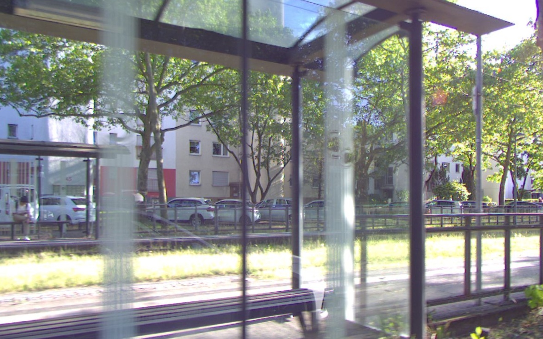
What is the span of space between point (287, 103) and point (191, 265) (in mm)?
5363

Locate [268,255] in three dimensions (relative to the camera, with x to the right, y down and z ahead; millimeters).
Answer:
(-65, 1821, 9961)

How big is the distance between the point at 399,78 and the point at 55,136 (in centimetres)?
3291

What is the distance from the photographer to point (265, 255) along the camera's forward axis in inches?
386

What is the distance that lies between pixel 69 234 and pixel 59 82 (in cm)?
945

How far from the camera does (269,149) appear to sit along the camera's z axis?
36.9 metres

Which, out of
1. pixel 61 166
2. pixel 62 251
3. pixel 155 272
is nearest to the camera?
pixel 155 272

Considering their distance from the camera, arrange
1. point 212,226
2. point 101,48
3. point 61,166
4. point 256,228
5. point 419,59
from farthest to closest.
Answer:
point 61,166 → point 256,228 → point 212,226 → point 419,59 → point 101,48

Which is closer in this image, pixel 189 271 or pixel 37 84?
pixel 189 271

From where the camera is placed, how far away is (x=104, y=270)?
7.94 m

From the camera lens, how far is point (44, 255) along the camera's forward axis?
32.5 feet

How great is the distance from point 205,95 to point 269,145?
39.6 feet

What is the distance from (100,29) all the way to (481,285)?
529 centimetres

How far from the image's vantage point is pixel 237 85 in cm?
229

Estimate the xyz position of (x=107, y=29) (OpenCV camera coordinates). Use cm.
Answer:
(-75, -62, 211)

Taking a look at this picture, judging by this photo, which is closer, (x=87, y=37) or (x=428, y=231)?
(x=87, y=37)

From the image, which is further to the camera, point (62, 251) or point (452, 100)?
point (452, 100)

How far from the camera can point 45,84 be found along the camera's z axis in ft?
68.3

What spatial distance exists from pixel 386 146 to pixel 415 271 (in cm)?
2864

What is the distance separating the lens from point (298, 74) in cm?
431

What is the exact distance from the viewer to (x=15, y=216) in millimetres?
11989

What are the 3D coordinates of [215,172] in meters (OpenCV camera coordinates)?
(-5.50, 0.25, 44.84)

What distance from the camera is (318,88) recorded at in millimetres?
2787
